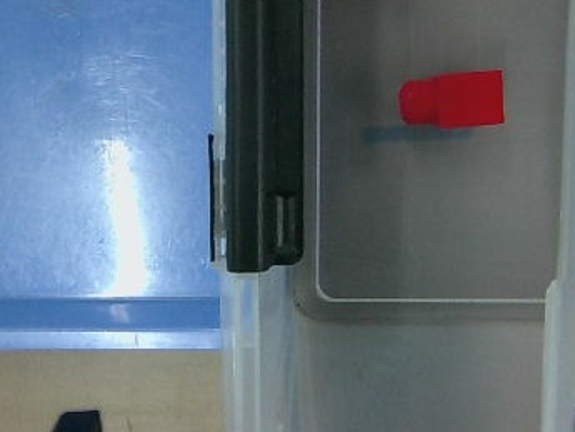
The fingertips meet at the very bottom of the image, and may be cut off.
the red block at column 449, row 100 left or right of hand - Right
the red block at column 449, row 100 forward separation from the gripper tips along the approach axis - 29 cm
